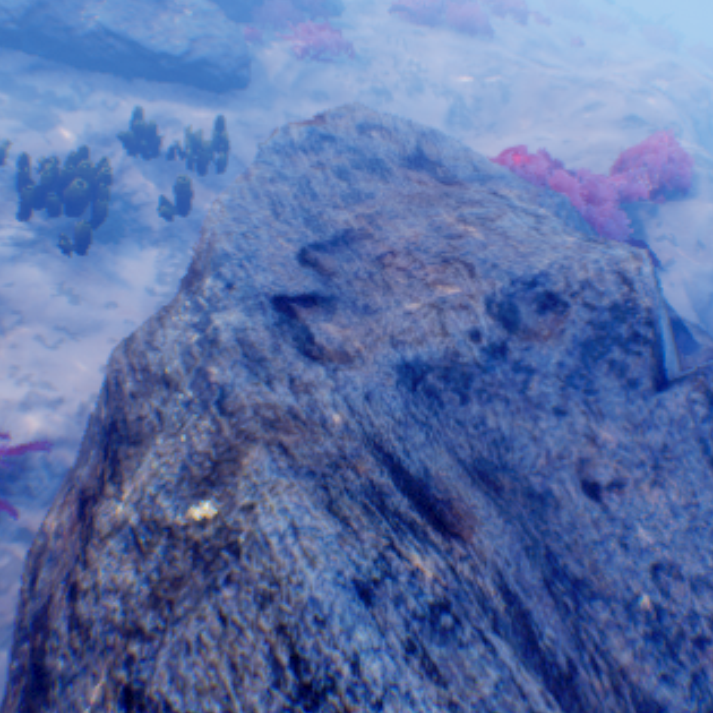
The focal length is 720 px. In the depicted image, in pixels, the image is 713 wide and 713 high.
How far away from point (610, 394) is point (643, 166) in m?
6.69

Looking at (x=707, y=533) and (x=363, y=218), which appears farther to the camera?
(x=363, y=218)

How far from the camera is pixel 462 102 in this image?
14637 mm

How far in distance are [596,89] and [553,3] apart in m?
19.0

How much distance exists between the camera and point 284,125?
7272 mm

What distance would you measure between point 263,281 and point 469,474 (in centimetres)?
200

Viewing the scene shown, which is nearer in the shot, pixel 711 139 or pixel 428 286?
pixel 428 286

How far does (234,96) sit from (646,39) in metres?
25.3

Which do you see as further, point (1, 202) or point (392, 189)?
point (1, 202)

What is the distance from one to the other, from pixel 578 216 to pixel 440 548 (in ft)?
20.3

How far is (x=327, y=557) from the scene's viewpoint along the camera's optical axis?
330 centimetres

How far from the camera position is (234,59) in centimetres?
1235

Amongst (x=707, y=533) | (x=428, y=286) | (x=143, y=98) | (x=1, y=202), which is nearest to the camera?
(x=707, y=533)

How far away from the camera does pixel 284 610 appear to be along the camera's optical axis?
3.25 m

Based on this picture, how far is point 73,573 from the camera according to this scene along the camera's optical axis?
13.5 ft

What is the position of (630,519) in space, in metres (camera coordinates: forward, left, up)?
(4.81, -1.78, -1.02)

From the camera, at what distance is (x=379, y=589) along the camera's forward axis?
333 cm

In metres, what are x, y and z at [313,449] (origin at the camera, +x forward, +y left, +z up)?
(4.10, 0.23, -0.47)

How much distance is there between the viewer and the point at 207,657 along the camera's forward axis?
333 cm

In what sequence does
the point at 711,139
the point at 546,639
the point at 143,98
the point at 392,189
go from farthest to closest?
the point at 711,139
the point at 143,98
the point at 392,189
the point at 546,639

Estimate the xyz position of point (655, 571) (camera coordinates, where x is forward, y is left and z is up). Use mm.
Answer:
(4673, -1872, -1298)

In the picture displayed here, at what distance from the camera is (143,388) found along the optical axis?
16.1 feet

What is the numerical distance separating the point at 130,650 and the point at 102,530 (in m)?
0.70
